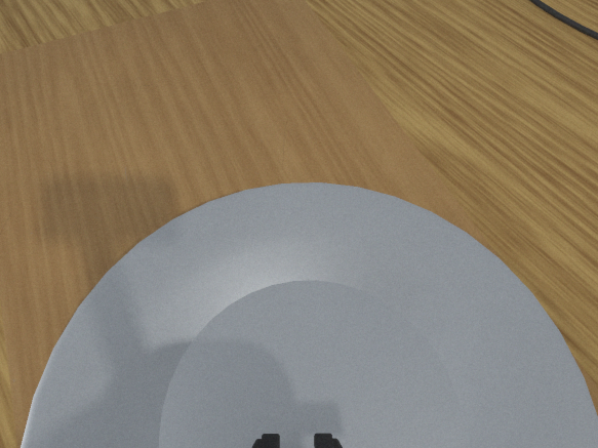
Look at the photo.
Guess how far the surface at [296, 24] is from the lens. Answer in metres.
Depth: 0.334 m.
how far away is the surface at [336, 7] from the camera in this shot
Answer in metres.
0.344 m from the camera.
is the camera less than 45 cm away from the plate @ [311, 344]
Yes
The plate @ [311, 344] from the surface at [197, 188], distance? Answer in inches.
4.3 in or so.
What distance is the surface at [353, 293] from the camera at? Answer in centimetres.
Roughly 22.2 cm.
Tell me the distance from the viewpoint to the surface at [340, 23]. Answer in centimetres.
About 33.5 cm.
